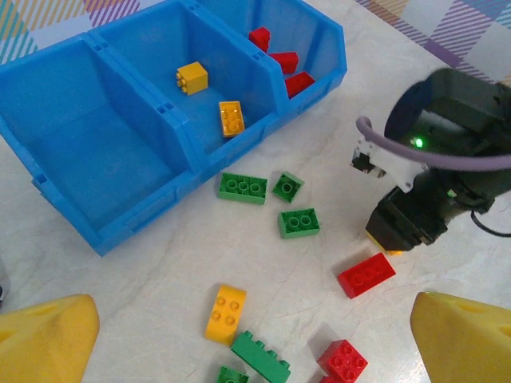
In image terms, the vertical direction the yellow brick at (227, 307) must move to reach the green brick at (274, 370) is down.
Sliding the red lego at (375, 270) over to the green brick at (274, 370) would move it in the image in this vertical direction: down.
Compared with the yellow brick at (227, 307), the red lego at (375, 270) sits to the right in the photo.
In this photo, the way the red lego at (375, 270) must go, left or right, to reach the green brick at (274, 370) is left.
